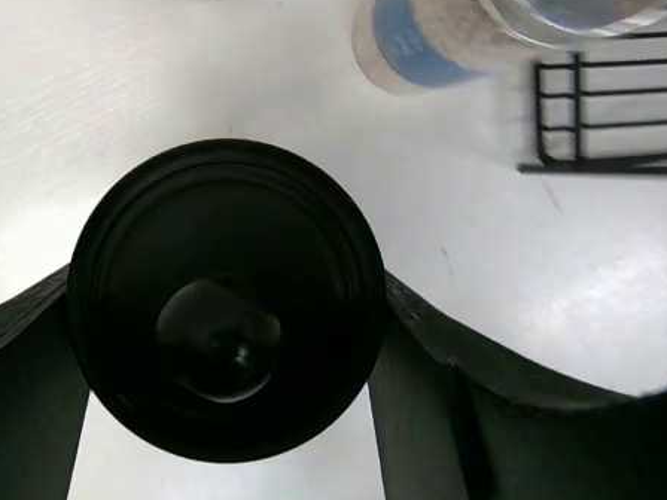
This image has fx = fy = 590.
1. Tell me the distance between the camera and the black cap. Use a full sentence.
In this image, the depth of the black cap is roughly 10.8 cm.
2. Measured side to side, is the black cap larger than 10 cm?
no
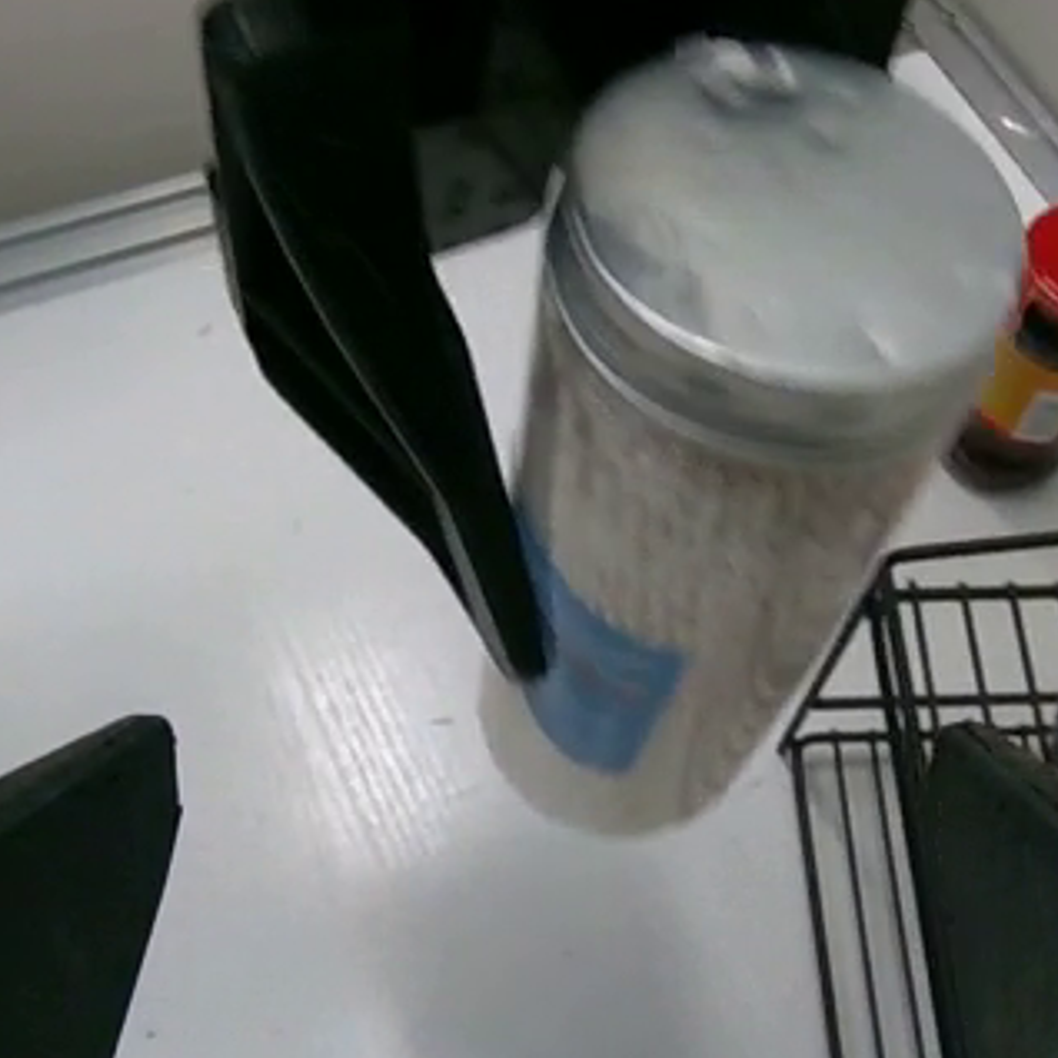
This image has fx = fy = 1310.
3. Tell me the distance between the camera and the whitish jar. Use a full sentence.
In this image, the depth of the whitish jar is roughly 15.7 cm.
4. Measured side to side, is the whitish jar larger than 3.9 cm?
yes
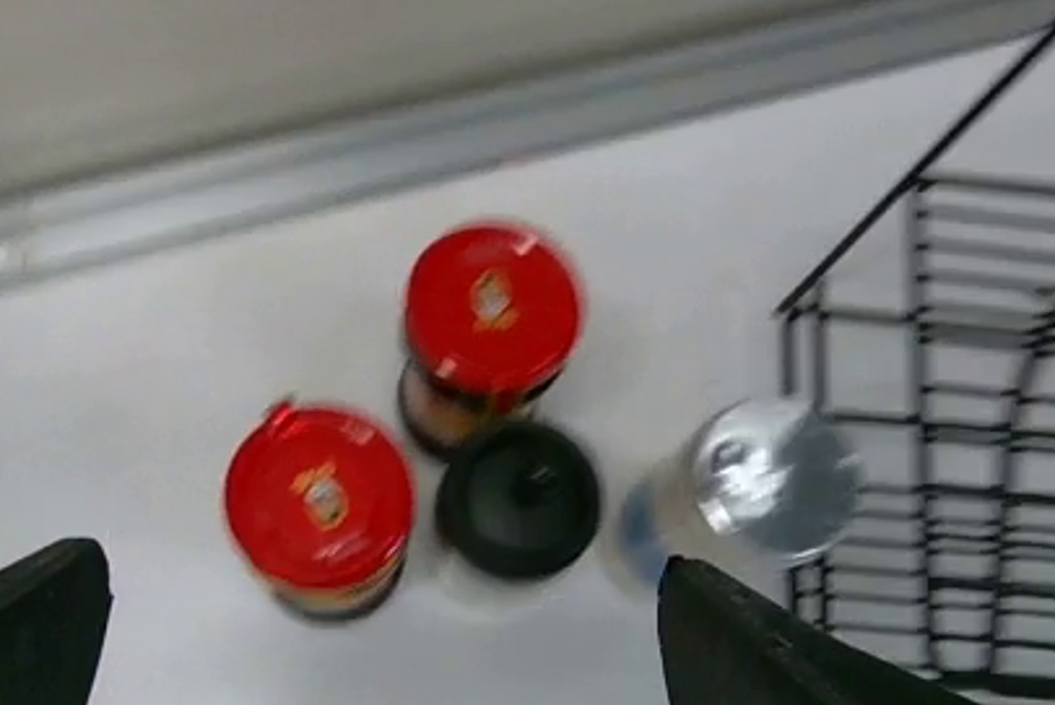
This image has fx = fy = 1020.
5. Tell me the distance between the camera and the rack. Use a full sentence.
In this image, the depth of the rack is roughly 51.2 cm.
